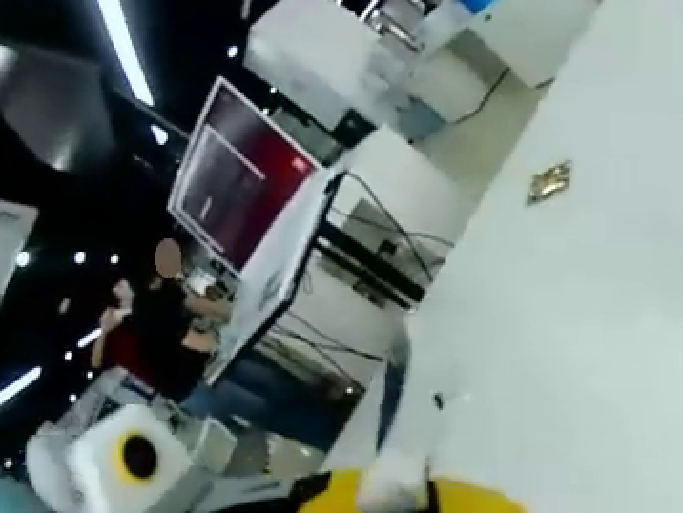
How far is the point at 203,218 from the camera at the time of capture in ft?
2.576

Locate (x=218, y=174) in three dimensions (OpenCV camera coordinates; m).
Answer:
(-0.226, -0.151, 0.695)

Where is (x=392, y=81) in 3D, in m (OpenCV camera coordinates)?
(0.468, -1.872, 3.938)

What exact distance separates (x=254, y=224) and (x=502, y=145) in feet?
7.600

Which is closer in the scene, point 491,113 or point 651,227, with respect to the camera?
point 651,227

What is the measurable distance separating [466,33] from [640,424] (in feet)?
13.514

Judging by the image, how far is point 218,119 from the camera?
2.051 feet

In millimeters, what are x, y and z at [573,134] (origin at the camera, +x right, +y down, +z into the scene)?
(300, -174, 453)

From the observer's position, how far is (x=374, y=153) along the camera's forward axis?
6.587 ft

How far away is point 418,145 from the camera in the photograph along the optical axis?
14.527ft

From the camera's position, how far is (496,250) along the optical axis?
1.473ft

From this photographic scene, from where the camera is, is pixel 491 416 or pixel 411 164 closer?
pixel 491 416

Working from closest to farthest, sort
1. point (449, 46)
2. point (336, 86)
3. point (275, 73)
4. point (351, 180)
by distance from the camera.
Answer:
point (351, 180) < point (449, 46) < point (336, 86) < point (275, 73)

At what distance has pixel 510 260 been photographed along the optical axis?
1.362 ft

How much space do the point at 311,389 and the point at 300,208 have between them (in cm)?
136.5

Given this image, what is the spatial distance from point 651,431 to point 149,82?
13.226 ft

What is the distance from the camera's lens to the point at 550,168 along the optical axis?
454mm

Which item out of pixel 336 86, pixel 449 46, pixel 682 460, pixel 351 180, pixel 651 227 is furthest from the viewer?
pixel 336 86

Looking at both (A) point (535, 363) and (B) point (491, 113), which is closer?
(A) point (535, 363)

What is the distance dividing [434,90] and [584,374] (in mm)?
3851

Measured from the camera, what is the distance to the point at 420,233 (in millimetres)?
2082

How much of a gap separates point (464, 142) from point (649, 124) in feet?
10.316

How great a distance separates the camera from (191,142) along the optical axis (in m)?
0.681
